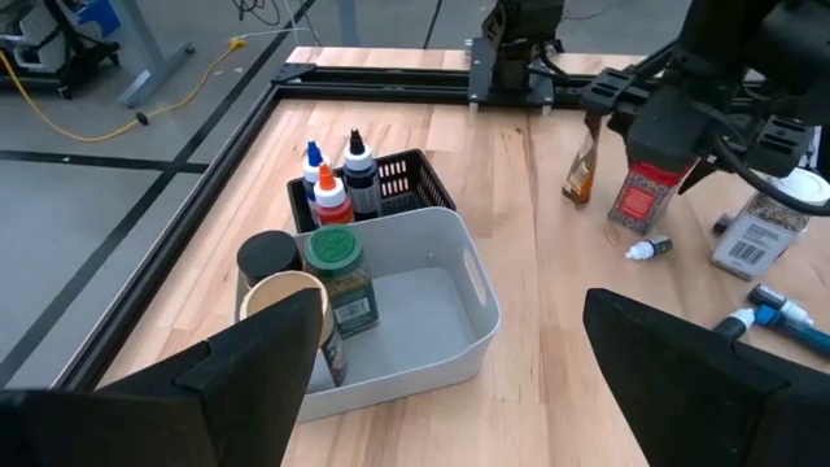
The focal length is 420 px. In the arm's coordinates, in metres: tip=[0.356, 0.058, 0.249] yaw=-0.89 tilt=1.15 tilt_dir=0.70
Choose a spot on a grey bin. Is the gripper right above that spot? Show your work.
Grey bin: pixel (419, 352)
Going straight down, the gripper lands: below the picture
Error right in the picture: about -0.020 m
Error up in the picture: about 0.131 m
Picture right, in the arm's axes = (cos(yaw), sin(yaw)) = (cos(-0.89), sin(-0.89)) = (0.629, -0.777)
Picture up, in the arm's axes = (-sin(yaw), cos(yaw)) = (0.777, 0.629)
Move = error right * picture right + error up * picture up = -0.020 * (0.629, -0.777) + 0.131 * (0.777, 0.629) = (0.089, 0.098) m
Goal = tip + move = (0.356, 0.058) + (0.089, 0.098) = (0.445, 0.156) m
Distance to move = sqrt(0.089^2 + 0.098^2) = 0.132 m
Lined up (within 0.02 m)? 0.132 >= 0.02, so no
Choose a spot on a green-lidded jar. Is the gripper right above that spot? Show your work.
Green-lidded jar: pixel (335, 261)
Going straight down, the gripper lands: below the picture
Error right in the picture: about -0.078 m
Error up in the picture: about 0.144 m
Picture right, in the arm's axes = (cos(yaw), sin(yaw)) = (cos(-0.89), sin(-0.89)) = (0.629, -0.777)
Picture up, in the arm's axes = (-sin(yaw), cos(yaw)) = (0.777, 0.629)
Move = error right * picture right + error up * picture up = -0.078 * (0.629, -0.777) + 0.144 * (0.777, 0.629) = (0.063, 0.151) m
Goal = tip + move = (0.356, 0.058) + (0.063, 0.151) = (0.419, 0.209) m
Distance to move = sqrt(0.063^2 + 0.151^2) = 0.164 m
Lined up (within 0.02 m)? 0.164 >= 0.02, so no
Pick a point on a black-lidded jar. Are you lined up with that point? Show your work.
Black-lidded jar: pixel (269, 257)
Going straight down, the gripper lands: below the picture
Error right in the picture: about -0.124 m
Error up in the picture: about 0.141 m
Picture right, in the arm's axes = (cos(yaw), sin(yaw)) = (cos(-0.89), sin(-0.89)) = (0.629, -0.777)
Picture up, in the arm's axes = (-sin(yaw), cos(yaw)) = (0.777, 0.629)
Move = error right * picture right + error up * picture up = -0.124 * (0.629, -0.777) + 0.141 * (0.777, 0.629) = (0.032, 0.185) m
Goal = tip + move = (0.356, 0.058) + (0.032, 0.185) = (0.388, 0.243) m
Distance to move = sqrt(0.032^2 + 0.185^2) = 0.188 m
Lined up (within 0.02 m)? 0.188 >= 0.02, so no
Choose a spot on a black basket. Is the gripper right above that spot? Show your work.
Black basket: pixel (413, 190)
Going straight down, the gripper lands: below the picture
Error right in the picture: about -0.027 m
Error up in the picture: about 0.337 m
Picture right, in the arm's axes = (cos(yaw), sin(yaw)) = (cos(-0.89), sin(-0.89)) = (0.629, -0.777)
Picture up, in the arm's axes = (-sin(yaw), cos(yaw)) = (0.777, 0.629)
Move = error right * picture right + error up * picture up = -0.027 * (0.629, -0.777) + 0.337 * (0.777, 0.629) = (0.245, 0.233) m
Goal = tip + move = (0.356, 0.058) + (0.245, 0.233) = (0.601, 0.291) m
Distance to move = sqrt(0.245^2 + 0.233^2) = 0.338 m
Lined up (within 0.02 m)? 0.338 >= 0.02, so no
